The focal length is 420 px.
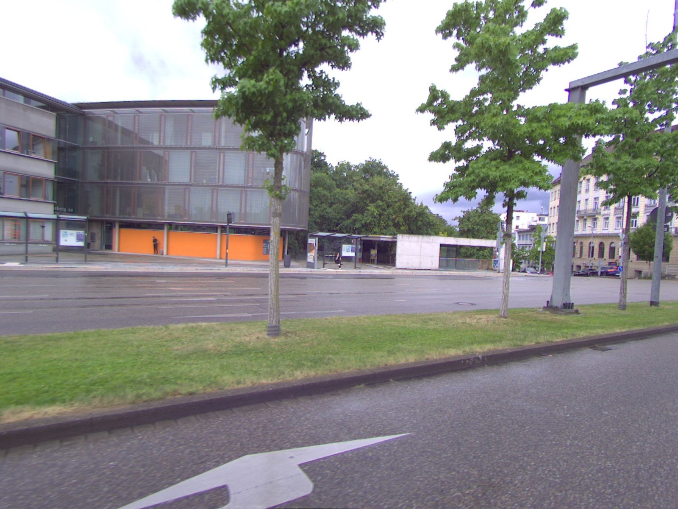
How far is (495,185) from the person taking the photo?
33.6 feet

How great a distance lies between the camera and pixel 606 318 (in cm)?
1020

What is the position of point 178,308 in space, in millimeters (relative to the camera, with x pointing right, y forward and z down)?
(-4344, 11002, 1395)

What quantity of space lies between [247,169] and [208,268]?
1414cm

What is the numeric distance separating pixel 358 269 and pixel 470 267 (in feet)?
50.7

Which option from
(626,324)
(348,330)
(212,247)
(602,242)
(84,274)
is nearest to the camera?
(348,330)

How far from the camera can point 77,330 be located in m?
6.91

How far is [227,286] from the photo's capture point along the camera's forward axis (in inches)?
687

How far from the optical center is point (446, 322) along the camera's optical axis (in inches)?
363

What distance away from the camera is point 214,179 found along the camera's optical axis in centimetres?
3690

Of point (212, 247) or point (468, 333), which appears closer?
point (468, 333)

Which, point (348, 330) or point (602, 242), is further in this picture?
point (602, 242)

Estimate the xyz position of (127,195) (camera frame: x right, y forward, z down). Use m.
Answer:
(-19.66, 37.66, -5.26)

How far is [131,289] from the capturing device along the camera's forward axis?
1486cm

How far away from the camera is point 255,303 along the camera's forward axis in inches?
493

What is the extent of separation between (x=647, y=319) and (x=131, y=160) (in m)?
39.5

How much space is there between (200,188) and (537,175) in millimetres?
33172

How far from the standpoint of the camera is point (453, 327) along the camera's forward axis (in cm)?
836

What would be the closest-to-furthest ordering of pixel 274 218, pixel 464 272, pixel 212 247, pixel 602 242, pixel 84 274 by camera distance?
pixel 274 218
pixel 84 274
pixel 464 272
pixel 212 247
pixel 602 242

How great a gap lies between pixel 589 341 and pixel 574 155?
155 inches

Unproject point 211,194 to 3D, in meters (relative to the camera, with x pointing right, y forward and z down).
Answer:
(-11.63, 37.36, -5.22)

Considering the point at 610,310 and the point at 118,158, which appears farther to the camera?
the point at 118,158

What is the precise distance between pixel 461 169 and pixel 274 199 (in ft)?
20.5
